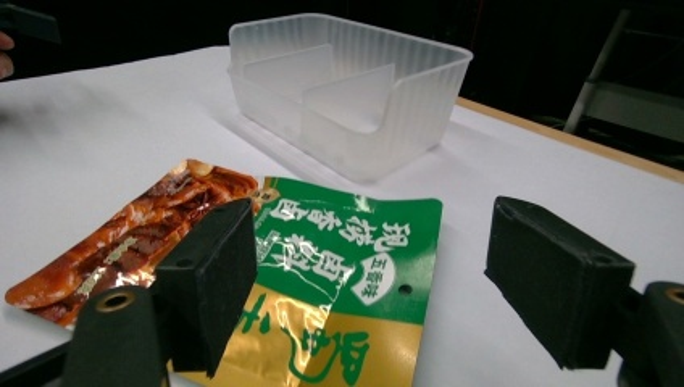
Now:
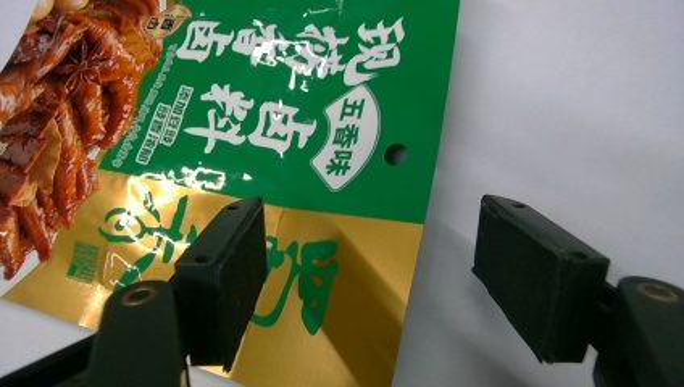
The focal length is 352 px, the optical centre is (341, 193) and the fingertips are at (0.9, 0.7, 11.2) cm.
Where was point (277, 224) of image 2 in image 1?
[325, 321]
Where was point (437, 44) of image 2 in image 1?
[429, 239]
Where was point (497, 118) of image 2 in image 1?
[459, 287]
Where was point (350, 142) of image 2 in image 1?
[377, 281]
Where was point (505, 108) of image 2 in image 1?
[464, 283]
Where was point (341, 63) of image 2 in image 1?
[371, 239]
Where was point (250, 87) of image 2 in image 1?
[316, 240]
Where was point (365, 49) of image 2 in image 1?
[386, 235]
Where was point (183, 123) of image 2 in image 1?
[270, 251]
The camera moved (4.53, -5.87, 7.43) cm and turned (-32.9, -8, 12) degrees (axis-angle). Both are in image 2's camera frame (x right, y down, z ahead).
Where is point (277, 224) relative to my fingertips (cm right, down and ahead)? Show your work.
In image 1: (325, 321)
Lens distortion: small
Without the rotation = (325, 321) rotated by (32.9, 8, -12) degrees = (380, 109)
Shift in y = 109 - 224 = -115 px
Pixels from centre = 109 - 193 = -84 px
Depth = (focal length * move down - pixels from centre * move ahead) / shift = (352 * (-5.87) - (-84) * 7.43) / (-115) = (-2066.24 - (-624.12)) / (-115) = -1442.12 / (-115) = 12.5 cm
Right of the camera = (x - centre x) * depth / focal length = (277 - 341) * 12.5 / 352 = -2.3 cm
Down from the camera = (y - centre y) * depth / focal length = (224 - 193) * 12.5 / 352 = 1.1 cm
Offset = (right, down, depth) - fingertips = (-2.3, 1.1, 12.5) - (0.9, 0.7, 11.2) = (-3.2, 0.4, 1.3) cm
Between the fingers? maybe
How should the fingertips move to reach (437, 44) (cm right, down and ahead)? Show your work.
In image 1: (429, 239)
Lens distortion: small
Without the rotation = (429, 239) rotated by (32.9, 8, -12) degrees = (484, -7)
Shift in y = -7 - 44 = -51 px
Pixels from centre = -7 - 193 = -200 px
Depth = (focal length * move down - pixels from centre * move ahead) / shift = (352 * (-5.87) - (-200) * 7.43) / (-51) = (-2066.24 - (-1486)) / (-51) = -580.24 / (-51) = 11.4 cm
Right of the camera = (x - centre x) * depth / focal length = (437 - 341) * 11.4 / 352 = 3.1 cm
Down from the camera = (y - centre y) * depth / focal length = (44 - 193) * 11.4 / 352 = -4.8 cm
Offset = (right, down, depth) - fingertips = (3.1, -4.8, 11.4) - (0.9, 0.7, 11.2) = (2.2, -5.5, 0.2) cm
Between the fingers? no
